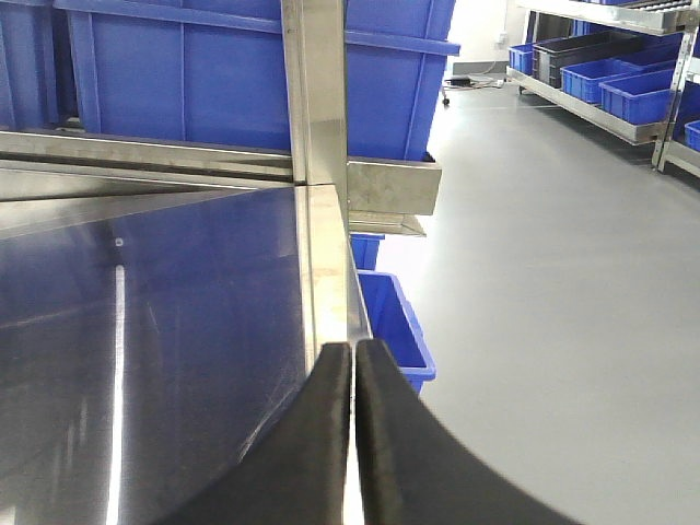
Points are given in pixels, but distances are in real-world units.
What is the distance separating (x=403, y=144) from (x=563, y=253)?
1.584m

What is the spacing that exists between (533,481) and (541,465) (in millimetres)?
54

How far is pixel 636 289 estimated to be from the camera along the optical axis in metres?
1.880

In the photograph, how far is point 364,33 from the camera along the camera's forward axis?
662mm

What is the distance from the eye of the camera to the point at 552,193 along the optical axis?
266.3cm

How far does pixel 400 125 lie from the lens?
0.730 metres

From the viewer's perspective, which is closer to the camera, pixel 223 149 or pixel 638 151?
pixel 223 149

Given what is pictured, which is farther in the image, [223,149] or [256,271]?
[223,149]

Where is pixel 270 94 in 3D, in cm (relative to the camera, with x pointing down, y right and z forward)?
(-18.9, -9.8, 68.7)

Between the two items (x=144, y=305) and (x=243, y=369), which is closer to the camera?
(x=243, y=369)

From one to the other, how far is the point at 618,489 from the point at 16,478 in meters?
1.239

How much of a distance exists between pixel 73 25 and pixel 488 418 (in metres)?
1.196

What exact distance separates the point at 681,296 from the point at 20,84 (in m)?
1.951

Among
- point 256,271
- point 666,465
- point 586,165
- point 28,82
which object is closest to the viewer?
point 256,271

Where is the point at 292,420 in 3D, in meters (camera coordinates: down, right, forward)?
(0.027, -0.009, 0.084)

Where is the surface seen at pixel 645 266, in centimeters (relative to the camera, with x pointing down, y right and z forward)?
(8.3, 109.6, 201.5)

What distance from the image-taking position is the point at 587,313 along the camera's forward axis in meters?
1.758

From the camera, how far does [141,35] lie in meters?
0.642

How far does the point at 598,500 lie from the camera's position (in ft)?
3.765

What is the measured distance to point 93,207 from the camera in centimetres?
59.5

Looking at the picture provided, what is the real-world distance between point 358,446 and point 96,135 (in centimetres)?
66.0

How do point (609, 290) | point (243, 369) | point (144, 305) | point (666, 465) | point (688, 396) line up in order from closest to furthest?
point (243, 369) < point (144, 305) < point (666, 465) < point (688, 396) < point (609, 290)

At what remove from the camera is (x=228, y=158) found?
66.8 cm
